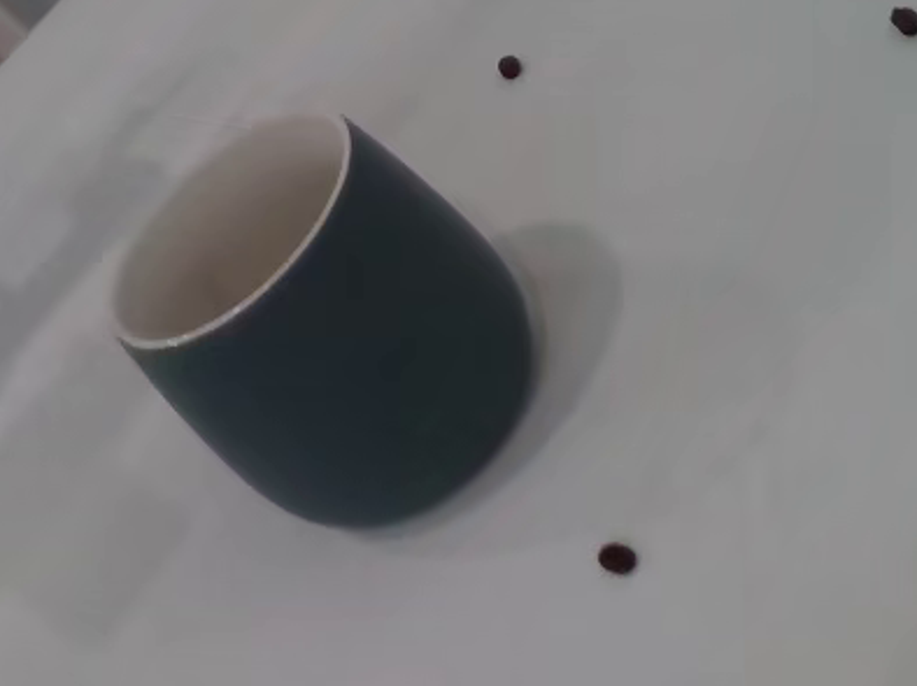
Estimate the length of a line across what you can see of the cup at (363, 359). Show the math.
Actual size ≈ 11.5 cm
Edge pixels: (183, 179), (478, 473)
Apparent size = √((478 − 183)² + (473 − 179)²) = 416 px
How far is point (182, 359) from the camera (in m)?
0.34
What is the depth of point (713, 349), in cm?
35.8
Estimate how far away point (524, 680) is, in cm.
32.9
